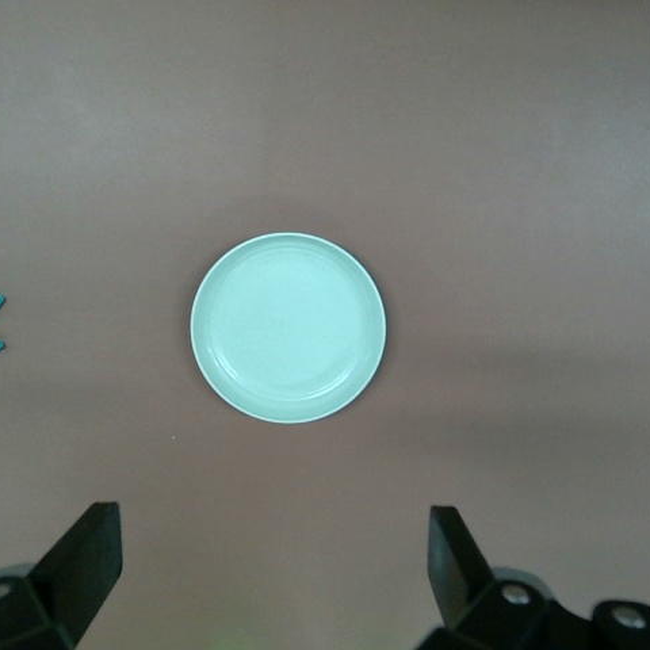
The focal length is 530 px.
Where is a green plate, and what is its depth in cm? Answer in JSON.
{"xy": [289, 328], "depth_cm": 55.4}
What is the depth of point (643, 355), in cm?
56.0
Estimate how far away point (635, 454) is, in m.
0.581
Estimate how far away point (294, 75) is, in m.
0.509
